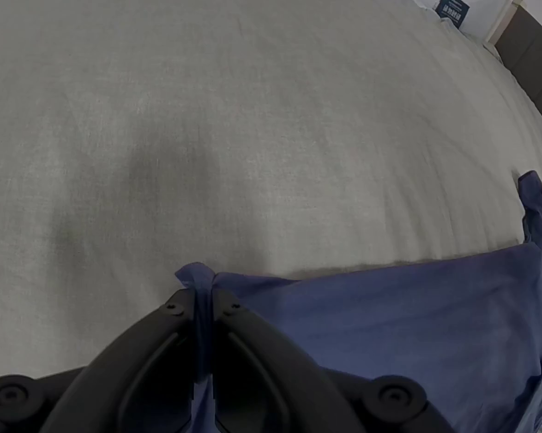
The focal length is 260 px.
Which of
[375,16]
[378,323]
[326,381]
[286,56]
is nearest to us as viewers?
[326,381]

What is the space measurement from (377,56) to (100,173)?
0.318 m

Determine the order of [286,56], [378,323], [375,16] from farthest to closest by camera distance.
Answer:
[375,16] → [286,56] → [378,323]

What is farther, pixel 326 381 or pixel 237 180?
pixel 237 180

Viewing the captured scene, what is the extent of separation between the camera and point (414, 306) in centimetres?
18.5

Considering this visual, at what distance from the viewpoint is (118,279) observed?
109 mm

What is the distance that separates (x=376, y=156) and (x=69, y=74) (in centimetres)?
24.4

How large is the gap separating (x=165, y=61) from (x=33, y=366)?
222 millimetres

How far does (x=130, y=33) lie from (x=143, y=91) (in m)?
0.083

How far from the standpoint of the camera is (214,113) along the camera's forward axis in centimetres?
15.9

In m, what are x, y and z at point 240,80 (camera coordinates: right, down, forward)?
(-0.019, -0.101, 0.177)

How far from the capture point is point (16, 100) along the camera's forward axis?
112mm

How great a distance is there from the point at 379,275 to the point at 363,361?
0.191 feet

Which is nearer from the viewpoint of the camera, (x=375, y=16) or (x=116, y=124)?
(x=116, y=124)

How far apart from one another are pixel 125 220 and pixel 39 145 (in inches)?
3.18

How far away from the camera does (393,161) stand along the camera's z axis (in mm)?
195

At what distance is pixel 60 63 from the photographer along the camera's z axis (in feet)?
0.441

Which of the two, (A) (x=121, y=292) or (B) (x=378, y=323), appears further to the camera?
(B) (x=378, y=323)

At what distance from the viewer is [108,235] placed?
11.3 centimetres

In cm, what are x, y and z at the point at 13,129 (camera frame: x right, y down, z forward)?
(-16.8, -5.3, 10.7)

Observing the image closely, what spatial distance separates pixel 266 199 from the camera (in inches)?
5.87

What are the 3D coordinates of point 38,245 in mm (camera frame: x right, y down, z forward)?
(-116, 20, 98)

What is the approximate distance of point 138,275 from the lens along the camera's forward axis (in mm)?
113
